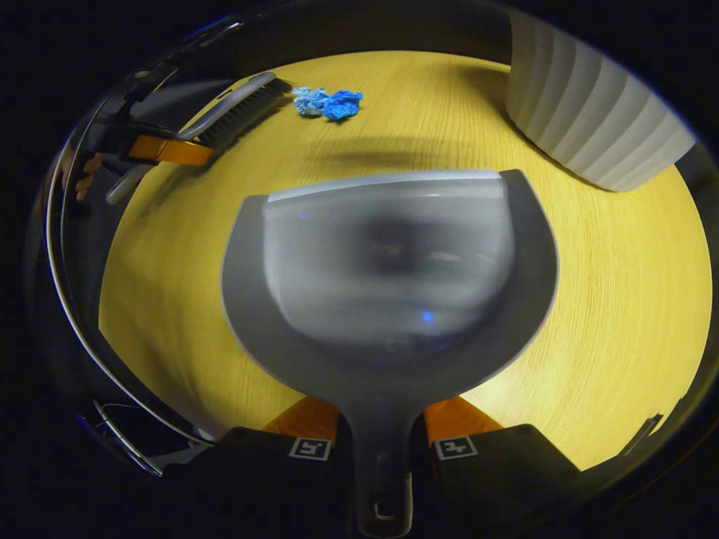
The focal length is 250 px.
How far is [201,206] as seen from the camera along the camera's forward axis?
212mm

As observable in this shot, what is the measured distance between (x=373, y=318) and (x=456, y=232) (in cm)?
8.2

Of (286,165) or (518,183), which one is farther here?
(286,165)

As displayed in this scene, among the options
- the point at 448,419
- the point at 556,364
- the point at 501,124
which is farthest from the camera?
the point at 501,124

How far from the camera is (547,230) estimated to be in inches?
4.00

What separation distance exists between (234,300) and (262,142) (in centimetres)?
20.3

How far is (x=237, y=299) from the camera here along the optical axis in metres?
0.131

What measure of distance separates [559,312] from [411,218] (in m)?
0.127

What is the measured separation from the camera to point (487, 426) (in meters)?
0.066

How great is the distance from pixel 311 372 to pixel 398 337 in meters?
0.056

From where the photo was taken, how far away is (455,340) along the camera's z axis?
12.7 cm

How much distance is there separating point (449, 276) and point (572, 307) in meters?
0.098

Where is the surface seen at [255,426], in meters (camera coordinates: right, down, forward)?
(-0.090, 0.146, 0.144)

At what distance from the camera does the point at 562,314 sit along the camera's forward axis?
116 millimetres

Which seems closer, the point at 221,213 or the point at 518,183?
the point at 518,183

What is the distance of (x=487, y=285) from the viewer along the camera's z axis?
132mm

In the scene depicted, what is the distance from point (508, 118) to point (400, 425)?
0.299 metres

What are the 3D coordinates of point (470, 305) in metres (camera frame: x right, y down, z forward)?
(0.067, 0.025, 0.132)

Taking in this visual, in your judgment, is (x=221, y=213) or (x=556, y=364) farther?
(x=221, y=213)

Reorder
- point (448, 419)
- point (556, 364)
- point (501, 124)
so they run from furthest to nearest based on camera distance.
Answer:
point (501, 124) > point (556, 364) > point (448, 419)

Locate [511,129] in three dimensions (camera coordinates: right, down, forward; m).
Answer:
(0.143, -0.158, 0.159)

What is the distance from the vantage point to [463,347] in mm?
120

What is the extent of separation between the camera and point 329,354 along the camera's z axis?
5.43 inches
